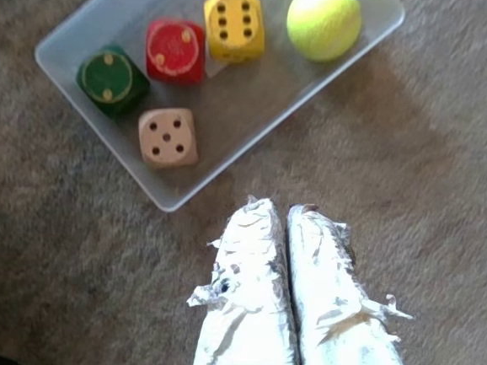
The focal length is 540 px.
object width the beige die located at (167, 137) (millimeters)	51
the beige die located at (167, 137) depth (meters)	0.494
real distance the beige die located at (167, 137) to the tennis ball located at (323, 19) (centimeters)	17.2
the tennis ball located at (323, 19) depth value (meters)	0.467
